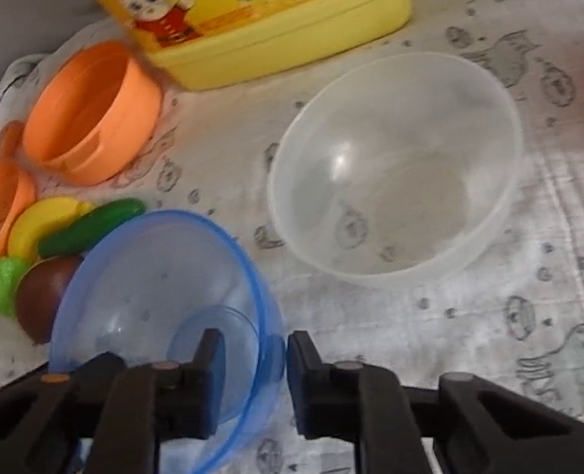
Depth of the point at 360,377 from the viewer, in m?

I'd say 0.095 m.

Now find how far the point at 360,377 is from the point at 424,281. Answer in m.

They're about 0.090 m apart.

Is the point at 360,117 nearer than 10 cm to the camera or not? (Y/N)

N.

